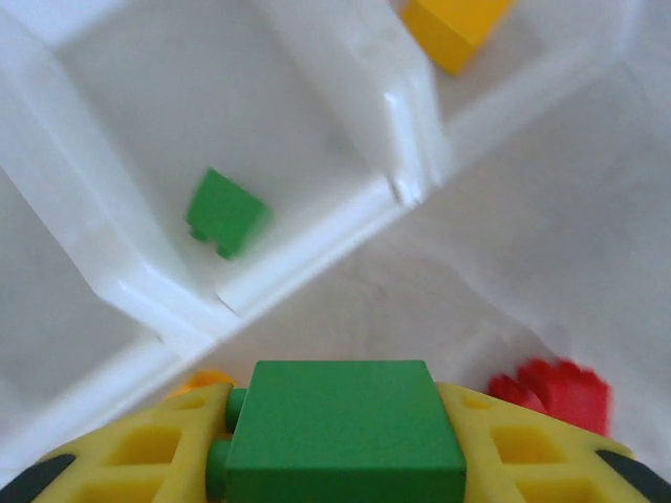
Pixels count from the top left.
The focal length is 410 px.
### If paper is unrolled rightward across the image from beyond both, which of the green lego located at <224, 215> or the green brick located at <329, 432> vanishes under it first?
The green lego.

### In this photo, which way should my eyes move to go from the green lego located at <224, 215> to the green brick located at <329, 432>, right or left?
Right.

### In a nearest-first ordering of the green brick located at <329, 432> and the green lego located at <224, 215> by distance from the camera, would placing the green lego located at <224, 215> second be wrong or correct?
Correct.

